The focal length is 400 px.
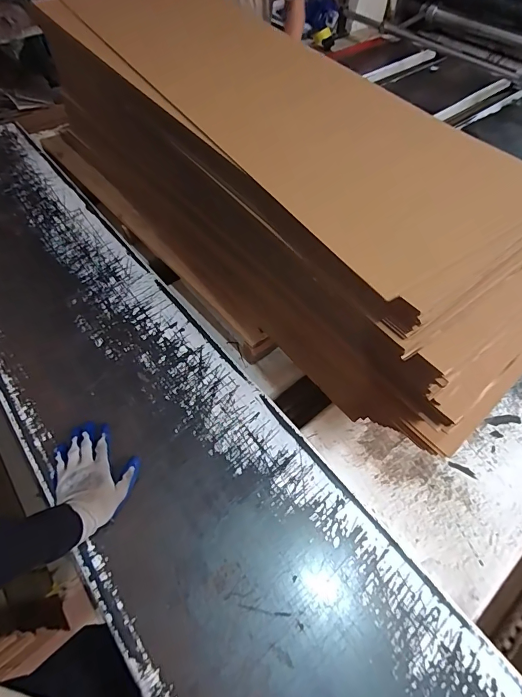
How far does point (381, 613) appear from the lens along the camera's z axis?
0.56 metres

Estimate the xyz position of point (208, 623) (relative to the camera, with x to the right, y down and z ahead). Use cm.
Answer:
(-6.7, 34.5, 54.4)

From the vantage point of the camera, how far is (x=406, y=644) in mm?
543

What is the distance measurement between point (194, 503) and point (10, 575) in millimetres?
235

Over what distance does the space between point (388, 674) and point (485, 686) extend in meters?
0.12

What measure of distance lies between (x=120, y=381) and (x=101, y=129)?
51.4 cm

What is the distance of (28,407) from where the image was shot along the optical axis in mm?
662

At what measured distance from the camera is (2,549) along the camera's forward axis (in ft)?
1.48

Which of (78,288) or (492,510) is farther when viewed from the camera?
(78,288)

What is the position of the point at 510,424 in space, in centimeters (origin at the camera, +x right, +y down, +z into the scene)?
(45.0, 13.2, 73.2)

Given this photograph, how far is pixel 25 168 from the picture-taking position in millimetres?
904

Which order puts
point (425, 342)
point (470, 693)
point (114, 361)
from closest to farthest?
point (425, 342) < point (470, 693) < point (114, 361)

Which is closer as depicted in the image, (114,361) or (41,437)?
(41,437)

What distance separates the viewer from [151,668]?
20.54 inches

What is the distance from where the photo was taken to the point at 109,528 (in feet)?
1.93

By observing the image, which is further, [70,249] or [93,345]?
[70,249]

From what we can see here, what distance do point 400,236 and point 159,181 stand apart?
1.585 ft

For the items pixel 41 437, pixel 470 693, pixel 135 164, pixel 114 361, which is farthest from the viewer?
pixel 135 164

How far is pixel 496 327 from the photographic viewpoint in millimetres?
532

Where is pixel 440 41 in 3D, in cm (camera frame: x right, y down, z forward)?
(71.6, -122.4, 148.1)

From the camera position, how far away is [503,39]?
1.46 m

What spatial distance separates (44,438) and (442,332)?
23.65 inches

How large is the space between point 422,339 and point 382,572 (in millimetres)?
340
